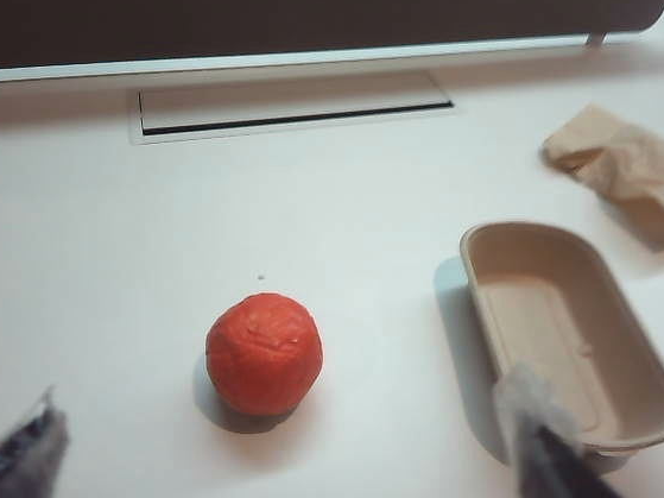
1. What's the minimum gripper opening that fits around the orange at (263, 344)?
6.9 centimetres.
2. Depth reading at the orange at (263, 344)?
31.2 centimetres.
